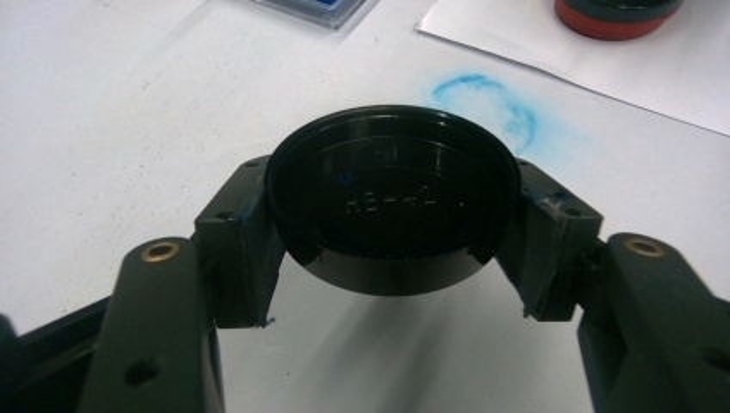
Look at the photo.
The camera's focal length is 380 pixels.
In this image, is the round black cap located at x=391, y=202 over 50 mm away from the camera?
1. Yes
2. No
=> 1.
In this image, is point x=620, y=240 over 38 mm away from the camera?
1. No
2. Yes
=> 2.
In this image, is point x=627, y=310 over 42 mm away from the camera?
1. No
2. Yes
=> 2.
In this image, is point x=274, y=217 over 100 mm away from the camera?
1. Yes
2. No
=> 2.
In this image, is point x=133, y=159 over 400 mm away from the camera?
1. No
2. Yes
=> 1.
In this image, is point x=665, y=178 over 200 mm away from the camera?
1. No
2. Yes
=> 1.
